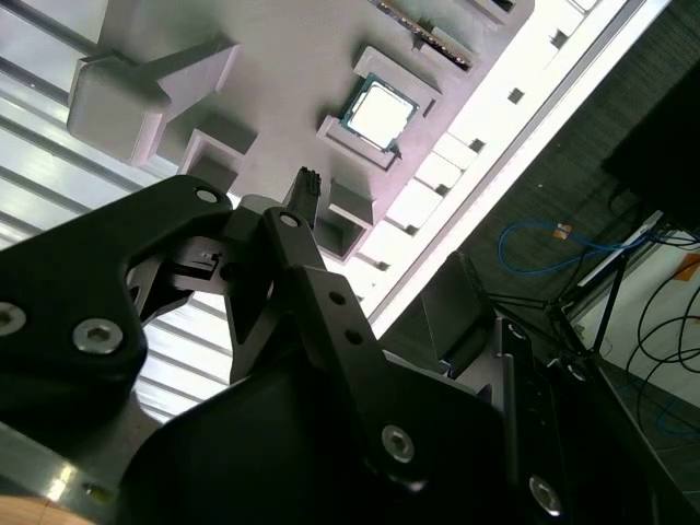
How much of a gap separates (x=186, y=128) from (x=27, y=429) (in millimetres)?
273

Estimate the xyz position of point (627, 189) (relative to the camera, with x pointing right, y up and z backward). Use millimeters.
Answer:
(796, 198, -1226)

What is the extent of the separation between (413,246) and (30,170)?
298mm

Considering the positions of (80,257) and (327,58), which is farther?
(327,58)

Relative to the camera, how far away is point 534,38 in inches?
10.58

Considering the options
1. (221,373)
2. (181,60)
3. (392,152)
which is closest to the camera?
(181,60)

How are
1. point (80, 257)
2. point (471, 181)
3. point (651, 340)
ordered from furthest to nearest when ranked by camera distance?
point (651, 340)
point (471, 181)
point (80, 257)

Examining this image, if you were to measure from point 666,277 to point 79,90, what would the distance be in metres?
1.473

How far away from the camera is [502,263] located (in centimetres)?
137.0

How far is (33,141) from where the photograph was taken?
308 millimetres

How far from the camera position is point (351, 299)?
9.2cm

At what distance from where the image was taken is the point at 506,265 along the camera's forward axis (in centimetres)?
137.2

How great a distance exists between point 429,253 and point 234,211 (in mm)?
257

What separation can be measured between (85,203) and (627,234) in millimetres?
1427

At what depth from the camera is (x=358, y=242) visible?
29.5 cm

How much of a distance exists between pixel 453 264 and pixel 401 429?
0.311 ft

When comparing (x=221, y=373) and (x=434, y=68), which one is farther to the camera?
(x=221, y=373)

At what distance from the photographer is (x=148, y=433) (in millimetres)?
64

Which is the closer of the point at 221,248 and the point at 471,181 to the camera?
the point at 221,248

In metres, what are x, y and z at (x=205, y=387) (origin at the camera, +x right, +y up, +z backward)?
(-0.147, -0.132, -0.441)

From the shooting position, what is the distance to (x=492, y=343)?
118 millimetres

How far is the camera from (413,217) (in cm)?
33.8

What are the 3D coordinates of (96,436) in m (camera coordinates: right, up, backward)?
(-0.035, -0.025, -0.060)
